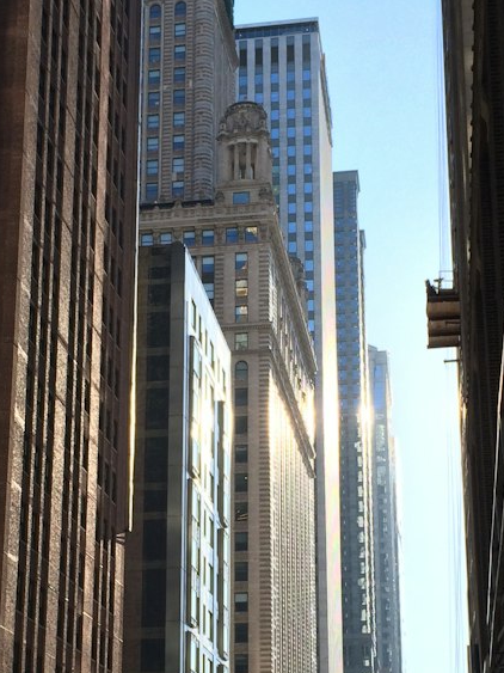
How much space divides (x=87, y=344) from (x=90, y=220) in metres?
7.78

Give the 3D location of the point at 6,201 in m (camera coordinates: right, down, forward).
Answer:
(-12.14, -6.59, 64.68)

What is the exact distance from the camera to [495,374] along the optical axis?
2240 cm

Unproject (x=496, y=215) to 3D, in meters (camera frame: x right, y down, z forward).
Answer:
(3.93, -1.90, 21.44)

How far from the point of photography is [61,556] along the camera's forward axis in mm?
67080

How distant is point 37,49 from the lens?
6954 centimetres

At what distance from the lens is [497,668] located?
958 cm

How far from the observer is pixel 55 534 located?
65375mm

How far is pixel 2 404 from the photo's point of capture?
60.7 meters

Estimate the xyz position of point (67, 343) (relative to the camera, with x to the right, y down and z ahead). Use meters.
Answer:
(-10.11, 0.42, 70.84)

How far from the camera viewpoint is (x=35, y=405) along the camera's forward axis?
64530 millimetres

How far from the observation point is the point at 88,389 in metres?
73.9

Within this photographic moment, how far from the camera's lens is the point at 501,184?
63.9ft
